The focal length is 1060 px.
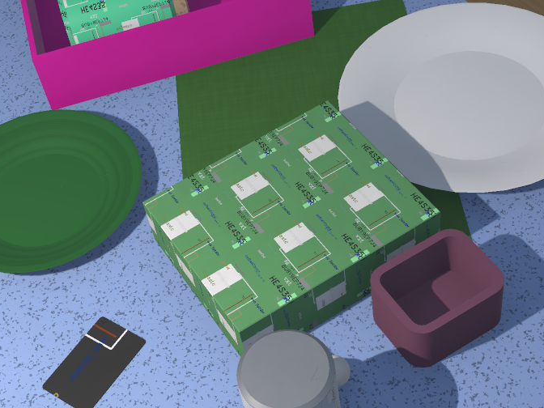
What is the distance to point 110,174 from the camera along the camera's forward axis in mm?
1067

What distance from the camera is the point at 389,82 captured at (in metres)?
1.102

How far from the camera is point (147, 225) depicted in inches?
40.56

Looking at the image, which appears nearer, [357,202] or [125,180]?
[357,202]

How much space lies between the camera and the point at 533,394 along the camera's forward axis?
2.857ft

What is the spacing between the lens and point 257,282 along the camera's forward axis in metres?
0.899

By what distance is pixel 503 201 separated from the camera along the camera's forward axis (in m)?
0.999

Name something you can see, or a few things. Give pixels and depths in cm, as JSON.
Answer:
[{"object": "plate", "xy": [38, 191], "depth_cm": 107.0}, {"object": "bin", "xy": [435, 292], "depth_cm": 94.0}, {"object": "card", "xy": [94, 364], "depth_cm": 93.6}]

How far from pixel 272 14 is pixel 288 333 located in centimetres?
44.5

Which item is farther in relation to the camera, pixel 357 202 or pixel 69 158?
pixel 69 158

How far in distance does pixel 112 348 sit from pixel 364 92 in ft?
1.216

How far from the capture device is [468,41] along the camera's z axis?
1.126 m

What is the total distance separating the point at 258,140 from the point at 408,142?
156 mm

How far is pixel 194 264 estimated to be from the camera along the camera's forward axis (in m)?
0.919

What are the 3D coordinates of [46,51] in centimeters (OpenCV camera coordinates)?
(-25.9, -17.5, 120.4)

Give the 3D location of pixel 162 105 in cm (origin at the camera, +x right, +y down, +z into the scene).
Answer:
(-11.8, -10.6, 113.2)

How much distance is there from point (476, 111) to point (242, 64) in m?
0.261
